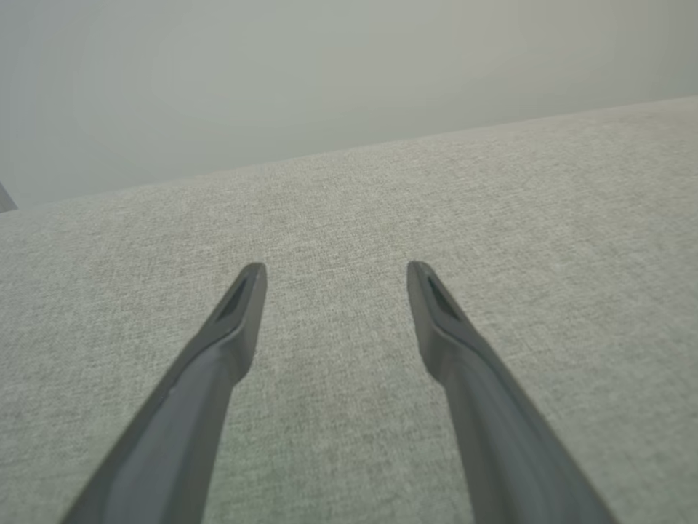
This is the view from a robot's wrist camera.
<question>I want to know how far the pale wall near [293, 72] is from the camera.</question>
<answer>450 millimeters</answer>
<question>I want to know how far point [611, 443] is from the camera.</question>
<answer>100 millimeters</answer>
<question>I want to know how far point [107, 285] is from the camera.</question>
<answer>160 millimeters</answer>
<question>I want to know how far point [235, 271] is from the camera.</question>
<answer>162 millimeters</answer>
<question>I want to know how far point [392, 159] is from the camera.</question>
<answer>259 millimeters</answer>
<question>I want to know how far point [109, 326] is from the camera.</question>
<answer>140 millimeters</answer>
